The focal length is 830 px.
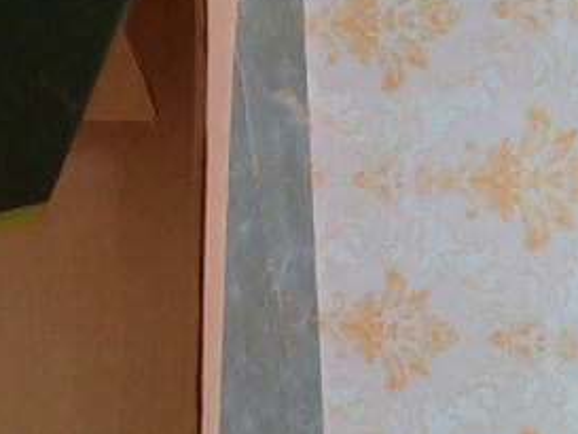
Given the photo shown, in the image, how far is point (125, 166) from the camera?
4.75 inches

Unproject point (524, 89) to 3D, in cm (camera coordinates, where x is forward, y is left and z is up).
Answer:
(35.5, -9.6, 5.2)

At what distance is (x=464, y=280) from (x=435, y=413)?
0.223 ft

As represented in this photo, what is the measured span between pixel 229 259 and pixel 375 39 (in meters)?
0.125

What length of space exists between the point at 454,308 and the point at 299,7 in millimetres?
152

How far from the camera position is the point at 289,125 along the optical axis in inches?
14.41

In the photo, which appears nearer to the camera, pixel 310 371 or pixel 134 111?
pixel 134 111

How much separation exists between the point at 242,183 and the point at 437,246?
10.5cm

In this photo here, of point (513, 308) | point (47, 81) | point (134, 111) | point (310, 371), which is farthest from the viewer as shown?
point (310, 371)

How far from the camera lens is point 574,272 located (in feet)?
1.185

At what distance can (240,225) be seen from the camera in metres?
0.327

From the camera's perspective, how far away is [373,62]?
377 millimetres

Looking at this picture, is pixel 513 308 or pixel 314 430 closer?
pixel 513 308

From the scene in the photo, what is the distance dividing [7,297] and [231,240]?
0.656 feet

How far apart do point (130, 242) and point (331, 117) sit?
0.275 m

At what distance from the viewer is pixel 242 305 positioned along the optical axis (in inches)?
12.99

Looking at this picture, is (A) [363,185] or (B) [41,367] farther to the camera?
(A) [363,185]

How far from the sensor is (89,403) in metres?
0.123

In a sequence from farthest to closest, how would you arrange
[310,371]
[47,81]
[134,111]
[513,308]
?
[310,371] → [513,308] → [134,111] → [47,81]

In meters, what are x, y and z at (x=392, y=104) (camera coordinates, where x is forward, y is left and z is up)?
(0.377, -0.045, 0.050)

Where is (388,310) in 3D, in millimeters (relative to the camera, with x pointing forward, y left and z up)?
(397, -46, -44)

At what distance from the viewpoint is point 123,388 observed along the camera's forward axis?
122mm

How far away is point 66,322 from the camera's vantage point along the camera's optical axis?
122mm
